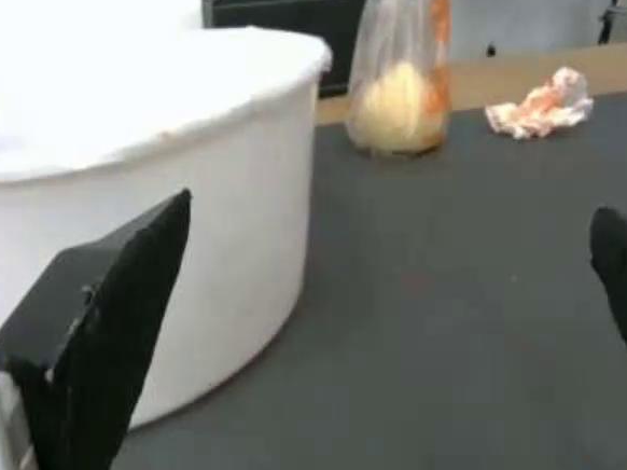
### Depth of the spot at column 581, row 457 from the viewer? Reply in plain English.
Roughly 6.9 inches from the viewpoint.

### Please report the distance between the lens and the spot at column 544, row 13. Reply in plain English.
The spot at column 544, row 13 sits about 121.9 inches away.

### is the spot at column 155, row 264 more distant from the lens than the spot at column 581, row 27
no

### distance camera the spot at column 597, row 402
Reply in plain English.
Depth: 7.6 inches.

